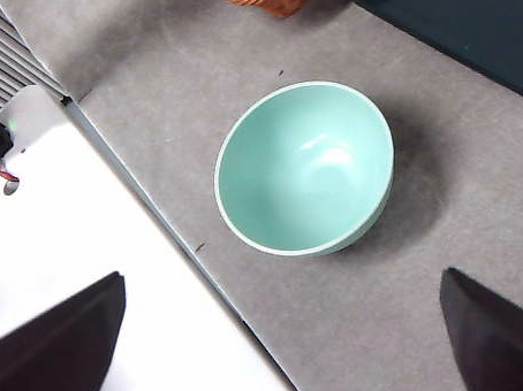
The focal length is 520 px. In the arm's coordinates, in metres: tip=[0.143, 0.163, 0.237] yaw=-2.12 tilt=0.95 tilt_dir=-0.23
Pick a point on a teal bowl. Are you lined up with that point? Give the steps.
Teal bowl: at (303, 168)
Where the gripper would land if lowered vertically: (434, 384)
Error right in the image ≈ -0.070 m
Error up in the image ≈ 0.146 m
Image right, in the arm's axes = (cos(yaw), sin(yaw)) = (cos(-2.12), sin(-2.12)) = (-0.522, -0.853)
Image up, in the arm's axes = (-sin(yaw), cos(yaw)) = (0.853, -0.522)
Move = error right · image right + error up · image up = -0.070 · (-0.522, -0.853) + 0.146 · (0.853, -0.522) = (0.161, -0.017) m
Goal = tip + move = (0.143, 0.163) + (0.161, -0.017) = (0.304, 0.146) m
Length of the move = √(0.161² + (-0.017)²) = 0.162 m
Lined up (within 0.02 m)? 0.162 ≥ 0.02, so no
